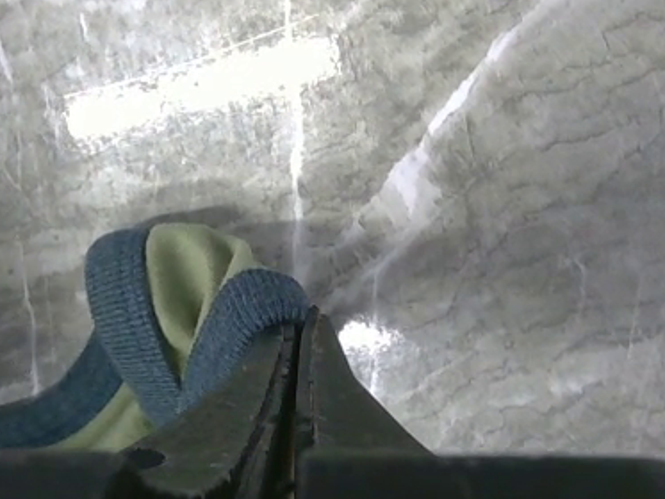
<question>Estimate how far from the lens the surface at (x=300, y=264) is.
A. 10.1 in B. 4.6 in C. 3.1 in D. 6.8 in</question>
<answer>D.</answer>
<question>Camera-to-surface at (x=589, y=154) range?
A. 2.8 in B. 4.1 in C. 6.0 in</question>
<answer>C.</answer>
<question>Tell me the distance from the viewpoint to the surface at (x=330, y=316).
A. 2.4 in B. 4.1 in C. 6.9 in</question>
<answer>C.</answer>
<question>Length of the straight line joining the surface at (x=243, y=86) and the surface at (x=330, y=316)?
A. 2.4 in B. 3.8 in C. 1.5 in</question>
<answer>A.</answer>
